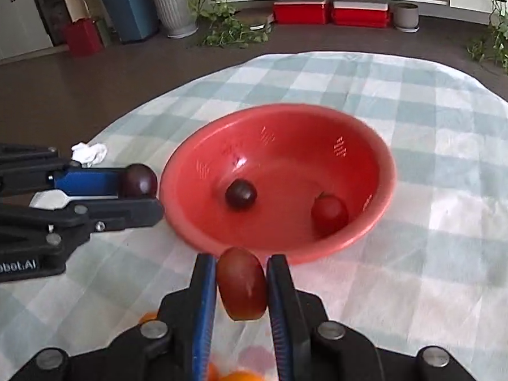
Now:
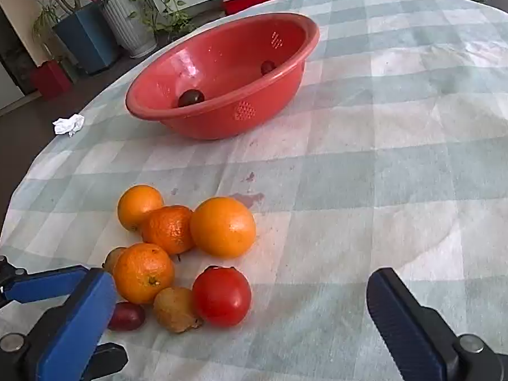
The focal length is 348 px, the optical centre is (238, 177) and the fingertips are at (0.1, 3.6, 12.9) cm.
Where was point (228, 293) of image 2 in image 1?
out of view
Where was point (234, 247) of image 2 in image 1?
out of view
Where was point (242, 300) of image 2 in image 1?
out of view
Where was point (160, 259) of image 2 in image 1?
out of view
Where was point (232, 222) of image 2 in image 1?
out of view
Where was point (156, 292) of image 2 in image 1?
out of view
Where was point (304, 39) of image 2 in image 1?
[378, 183]
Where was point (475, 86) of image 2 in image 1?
out of view
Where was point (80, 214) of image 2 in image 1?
[89, 293]
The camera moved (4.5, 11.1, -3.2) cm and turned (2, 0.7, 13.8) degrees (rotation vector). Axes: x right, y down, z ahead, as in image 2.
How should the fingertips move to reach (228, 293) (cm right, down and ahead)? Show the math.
Match in image 1: out of view, so can't triangulate
Estimated depth ≈ 16.9 cm
Right of the camera ≈ -0.5 cm
Down from the camera ≈ 5.8 cm
From the fingertips = (right, down, depth) − fingertips = (-0.5, 5.8, 16.9) − (0.1, 3.6, 12.9) = (-0.6, 2.2, 4.0) cm
Is that point where the fingertips would close? no
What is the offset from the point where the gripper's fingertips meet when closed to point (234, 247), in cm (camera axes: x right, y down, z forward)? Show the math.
Match in image 1: out of view, so can't triangulate
Estimated depth ≈ 20.0 cm
Right of the camera = (x − centre x) × depth ÷ focal length = (234 − 238) × 20.0 ÷ 348 = -0.2 cm
Down from the camera = (y − centre y) × depth ÷ focal length = (247 − 177) × 20.0 ÷ 348 = 4.0 cm
From the fingertips = (right, down, depth) − fingertips = (-0.2, 4.0, 20.0) − (0.1, 3.6, 12.9) = (-0.3, 0.4, 7.1) cm
Is that point where the fingertips would close? no
